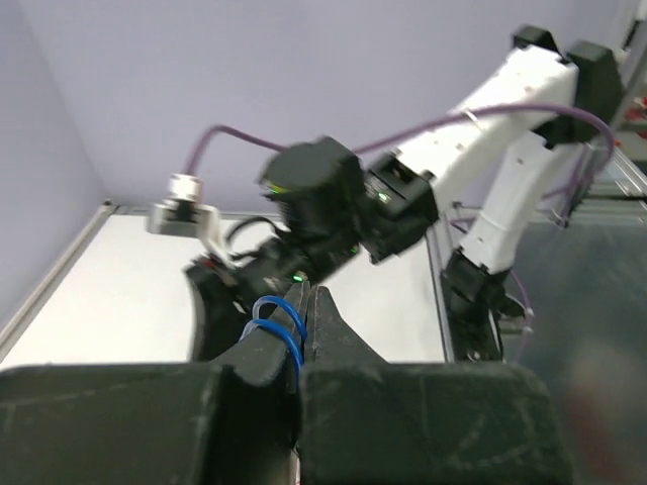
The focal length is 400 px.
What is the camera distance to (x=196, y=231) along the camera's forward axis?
308 millimetres

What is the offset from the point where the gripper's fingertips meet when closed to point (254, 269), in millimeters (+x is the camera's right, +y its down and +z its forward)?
(-52, 1, 170)

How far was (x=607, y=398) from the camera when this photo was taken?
1.870ft

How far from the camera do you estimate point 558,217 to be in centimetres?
86.4

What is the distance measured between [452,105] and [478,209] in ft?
0.845

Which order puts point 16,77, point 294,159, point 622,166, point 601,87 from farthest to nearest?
point 622,166
point 16,77
point 601,87
point 294,159

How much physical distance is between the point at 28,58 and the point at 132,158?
0.242 meters

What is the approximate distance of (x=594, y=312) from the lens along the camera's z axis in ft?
2.248

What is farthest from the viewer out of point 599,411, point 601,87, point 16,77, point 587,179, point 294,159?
point 587,179

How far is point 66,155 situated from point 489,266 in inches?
32.24

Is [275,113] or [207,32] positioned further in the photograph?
[275,113]

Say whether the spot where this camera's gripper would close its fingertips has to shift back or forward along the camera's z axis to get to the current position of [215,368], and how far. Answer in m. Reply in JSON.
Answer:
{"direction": "back", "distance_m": 0.111}

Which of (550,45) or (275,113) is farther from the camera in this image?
(275,113)

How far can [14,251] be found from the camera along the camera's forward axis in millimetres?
680

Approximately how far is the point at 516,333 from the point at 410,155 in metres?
0.432

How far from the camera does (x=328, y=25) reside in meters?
0.667

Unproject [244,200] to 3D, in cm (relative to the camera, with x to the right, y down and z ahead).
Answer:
(-19.1, -11.1, 92.0)

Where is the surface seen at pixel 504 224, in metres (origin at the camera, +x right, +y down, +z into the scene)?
(0.233, -0.030, 0.513)

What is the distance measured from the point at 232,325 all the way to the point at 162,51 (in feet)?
2.013

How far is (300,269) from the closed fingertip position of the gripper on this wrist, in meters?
0.184

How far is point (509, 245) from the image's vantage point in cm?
53.6

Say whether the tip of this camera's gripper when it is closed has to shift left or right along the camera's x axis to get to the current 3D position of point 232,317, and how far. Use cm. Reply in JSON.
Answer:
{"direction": "left", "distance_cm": 7.0}

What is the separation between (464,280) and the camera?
0.581 meters

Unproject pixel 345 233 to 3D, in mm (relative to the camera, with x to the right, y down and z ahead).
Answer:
(16, -12, 347)

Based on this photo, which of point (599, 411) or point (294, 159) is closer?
point (294, 159)

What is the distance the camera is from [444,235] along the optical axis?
83.2cm

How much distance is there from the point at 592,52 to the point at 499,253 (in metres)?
0.261
